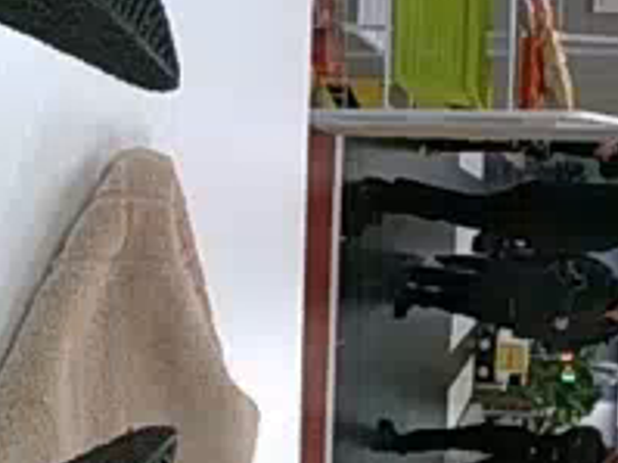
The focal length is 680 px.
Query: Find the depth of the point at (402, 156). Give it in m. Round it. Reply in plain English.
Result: The camera is separated from the point at (402, 156) by 4.3 meters.
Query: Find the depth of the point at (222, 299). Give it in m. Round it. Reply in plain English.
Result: The camera is separated from the point at (222, 299) by 0.5 meters.
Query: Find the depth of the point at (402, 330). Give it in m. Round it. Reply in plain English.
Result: The camera is separated from the point at (402, 330) by 4.6 meters.
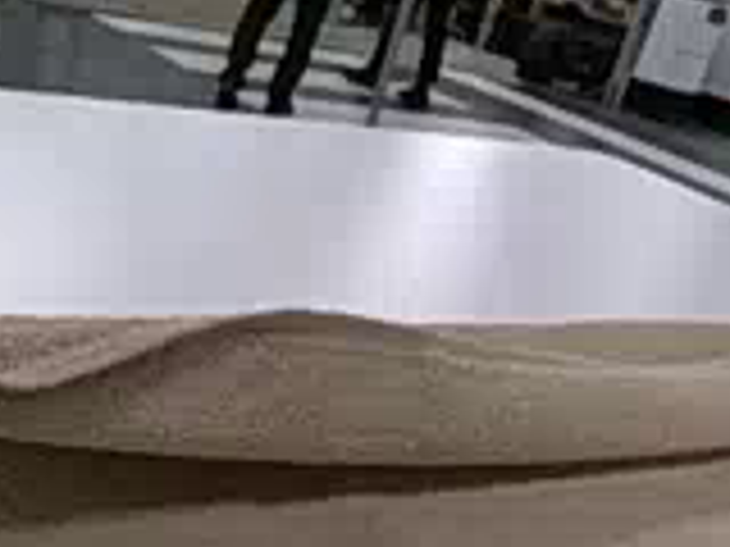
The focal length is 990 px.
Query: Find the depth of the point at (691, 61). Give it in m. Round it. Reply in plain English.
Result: The camera is separated from the point at (691, 61) by 7.6 meters.
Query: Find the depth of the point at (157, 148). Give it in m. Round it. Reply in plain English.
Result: The camera is separated from the point at (157, 148) by 0.6 meters.
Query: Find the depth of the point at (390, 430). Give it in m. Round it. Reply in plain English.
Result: The camera is separated from the point at (390, 430) by 0.3 meters.
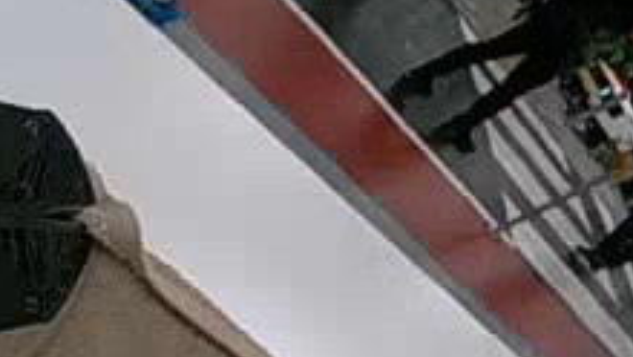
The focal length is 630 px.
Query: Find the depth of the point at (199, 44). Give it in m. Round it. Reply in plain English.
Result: The camera is separated from the point at (199, 44) by 2.2 meters.
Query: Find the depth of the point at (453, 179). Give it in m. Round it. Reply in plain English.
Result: The camera is separated from the point at (453, 179) by 3.6 meters.
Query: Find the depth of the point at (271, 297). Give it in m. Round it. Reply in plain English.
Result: The camera is separated from the point at (271, 297) by 0.4 meters.
